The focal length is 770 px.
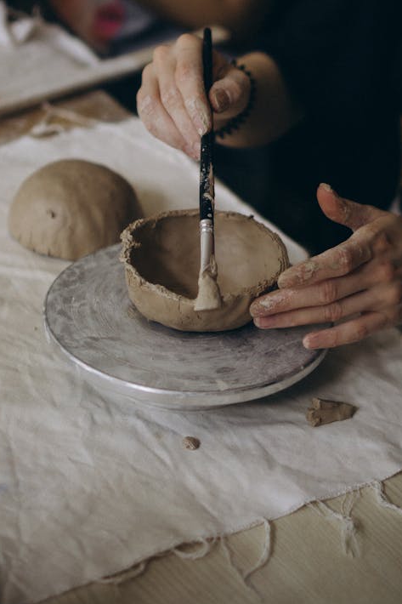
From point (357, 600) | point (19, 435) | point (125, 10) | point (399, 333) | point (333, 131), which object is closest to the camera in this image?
point (357, 600)

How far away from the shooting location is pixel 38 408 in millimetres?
757

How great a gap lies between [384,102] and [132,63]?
47 centimetres

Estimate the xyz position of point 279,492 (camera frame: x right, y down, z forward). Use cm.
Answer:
(7, 17, 68)

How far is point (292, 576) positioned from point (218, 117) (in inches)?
25.7

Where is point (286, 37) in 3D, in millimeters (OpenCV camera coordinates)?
(133, -407, 1156)

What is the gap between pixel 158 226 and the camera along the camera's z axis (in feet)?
2.79

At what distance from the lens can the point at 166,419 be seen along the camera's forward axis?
0.75 metres

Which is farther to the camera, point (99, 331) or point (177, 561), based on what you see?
point (99, 331)

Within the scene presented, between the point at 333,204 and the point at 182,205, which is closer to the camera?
the point at 333,204

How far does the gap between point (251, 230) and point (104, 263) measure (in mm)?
168

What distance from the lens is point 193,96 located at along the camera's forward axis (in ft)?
2.82

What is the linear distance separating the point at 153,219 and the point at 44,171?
0.24 m

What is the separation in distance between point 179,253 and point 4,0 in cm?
106

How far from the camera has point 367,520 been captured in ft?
2.18

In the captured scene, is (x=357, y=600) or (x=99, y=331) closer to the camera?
(x=357, y=600)

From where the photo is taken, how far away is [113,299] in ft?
2.63

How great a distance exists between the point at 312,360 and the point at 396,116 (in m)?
0.71

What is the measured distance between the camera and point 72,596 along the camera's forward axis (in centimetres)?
60

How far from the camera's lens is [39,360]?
0.82 m

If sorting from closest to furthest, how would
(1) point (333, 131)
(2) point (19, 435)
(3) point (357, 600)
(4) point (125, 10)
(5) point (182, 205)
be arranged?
(3) point (357, 600), (2) point (19, 435), (5) point (182, 205), (1) point (333, 131), (4) point (125, 10)

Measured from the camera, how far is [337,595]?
61 centimetres

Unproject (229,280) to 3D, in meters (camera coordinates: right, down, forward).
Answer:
(0.03, -0.02, 0.86)
